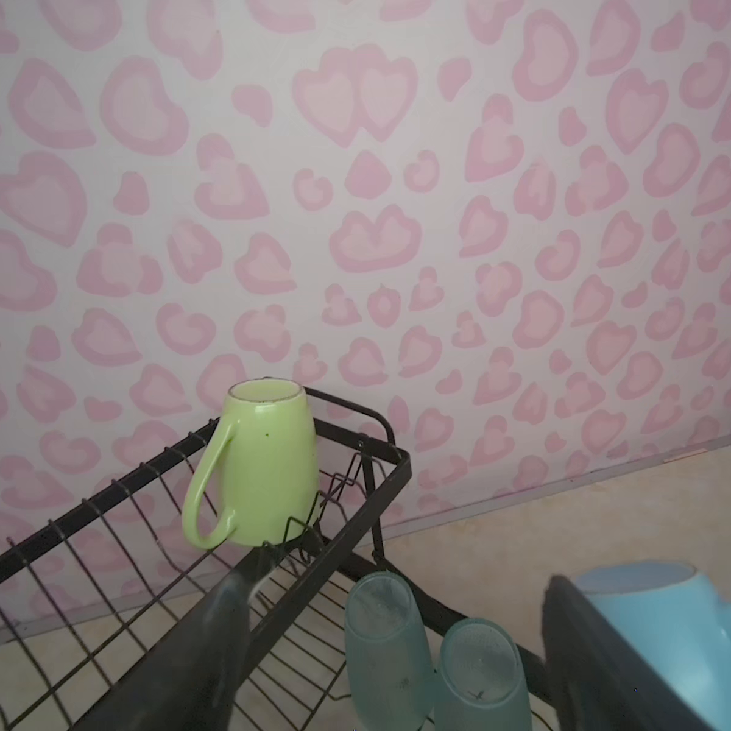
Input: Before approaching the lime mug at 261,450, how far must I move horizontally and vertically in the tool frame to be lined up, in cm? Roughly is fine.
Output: 9 centimeters to the left, 9 centimeters down
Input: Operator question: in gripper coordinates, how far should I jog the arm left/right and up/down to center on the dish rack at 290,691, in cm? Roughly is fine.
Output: 10 centimeters to the left, 36 centimeters down
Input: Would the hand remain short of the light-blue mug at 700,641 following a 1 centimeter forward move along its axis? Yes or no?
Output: Yes
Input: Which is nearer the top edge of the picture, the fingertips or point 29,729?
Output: The fingertips
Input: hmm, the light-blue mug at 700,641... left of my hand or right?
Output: Right
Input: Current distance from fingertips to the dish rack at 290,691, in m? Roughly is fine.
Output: Roughly 0.41 meters
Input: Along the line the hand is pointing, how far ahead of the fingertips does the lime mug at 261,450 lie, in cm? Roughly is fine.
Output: Roughly 18 centimeters
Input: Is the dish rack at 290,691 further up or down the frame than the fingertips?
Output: Down
